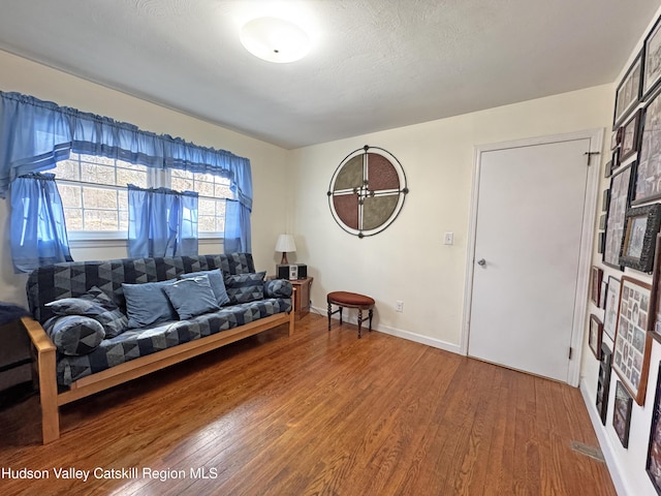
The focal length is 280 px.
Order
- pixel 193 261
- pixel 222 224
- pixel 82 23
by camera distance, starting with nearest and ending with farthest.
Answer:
1. pixel 82 23
2. pixel 193 261
3. pixel 222 224

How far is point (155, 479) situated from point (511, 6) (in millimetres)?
2909

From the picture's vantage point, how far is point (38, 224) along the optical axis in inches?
81.5

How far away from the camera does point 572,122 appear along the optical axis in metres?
2.20

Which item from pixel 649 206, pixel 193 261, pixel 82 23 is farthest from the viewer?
pixel 193 261

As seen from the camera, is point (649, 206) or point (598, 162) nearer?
point (649, 206)

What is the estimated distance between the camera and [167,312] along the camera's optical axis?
92.4 inches

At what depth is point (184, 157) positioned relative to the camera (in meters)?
2.93

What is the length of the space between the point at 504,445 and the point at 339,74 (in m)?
2.64

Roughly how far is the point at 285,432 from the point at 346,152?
3027 millimetres

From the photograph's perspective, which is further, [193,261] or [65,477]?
[193,261]

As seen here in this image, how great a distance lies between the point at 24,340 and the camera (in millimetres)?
2094

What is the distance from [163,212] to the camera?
2771 mm

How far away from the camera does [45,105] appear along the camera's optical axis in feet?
6.79

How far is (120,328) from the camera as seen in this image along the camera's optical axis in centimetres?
203

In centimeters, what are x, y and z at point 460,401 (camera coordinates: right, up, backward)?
(94, -111, -200)

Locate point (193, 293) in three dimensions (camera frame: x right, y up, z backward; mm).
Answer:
(-1226, -412, -2479)

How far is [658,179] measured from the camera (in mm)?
1205

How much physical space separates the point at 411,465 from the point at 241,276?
233 cm

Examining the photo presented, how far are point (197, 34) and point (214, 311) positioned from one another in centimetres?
207

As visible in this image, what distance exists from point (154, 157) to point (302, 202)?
6.17ft

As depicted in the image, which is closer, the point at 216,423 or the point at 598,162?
the point at 216,423

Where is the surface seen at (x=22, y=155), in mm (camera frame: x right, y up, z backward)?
(-2217, 665, -1989)
